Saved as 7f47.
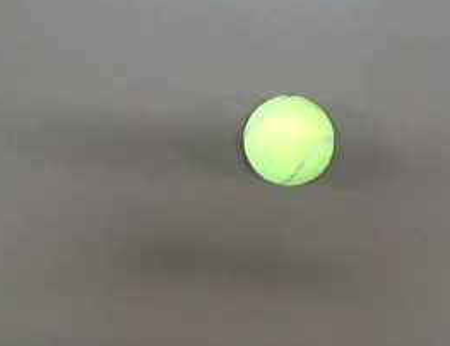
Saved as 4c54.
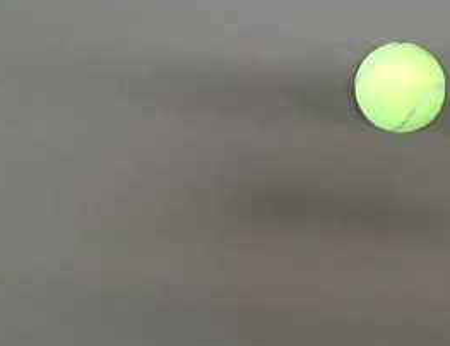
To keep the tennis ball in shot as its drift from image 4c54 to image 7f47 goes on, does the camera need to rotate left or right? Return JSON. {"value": "left"}
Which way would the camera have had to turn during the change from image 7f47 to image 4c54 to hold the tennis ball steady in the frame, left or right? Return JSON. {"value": "right"}
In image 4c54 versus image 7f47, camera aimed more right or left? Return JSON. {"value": "left"}
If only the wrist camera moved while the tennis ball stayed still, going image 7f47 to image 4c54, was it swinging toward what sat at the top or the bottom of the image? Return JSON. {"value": "the bottom"}
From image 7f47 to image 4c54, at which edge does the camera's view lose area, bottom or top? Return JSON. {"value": "top"}
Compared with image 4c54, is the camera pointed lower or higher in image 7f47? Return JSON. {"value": "higher"}
